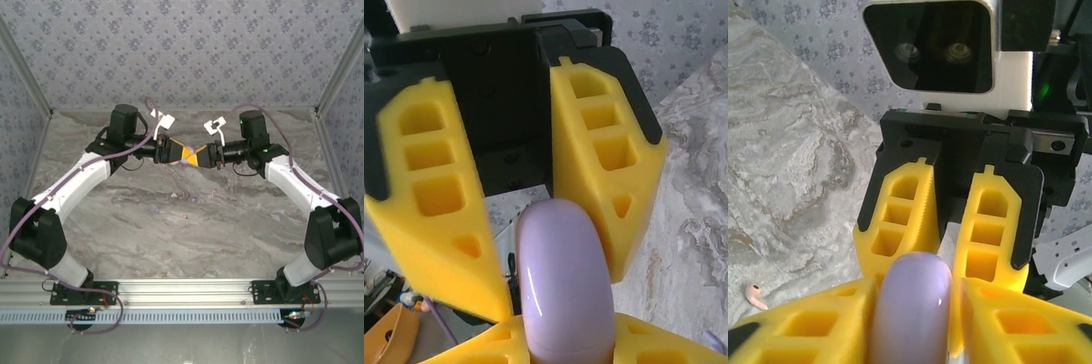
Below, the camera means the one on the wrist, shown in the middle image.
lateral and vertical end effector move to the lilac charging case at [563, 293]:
0 centimeters to the left; 3 centimeters up
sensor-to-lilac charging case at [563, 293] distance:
7 centimeters
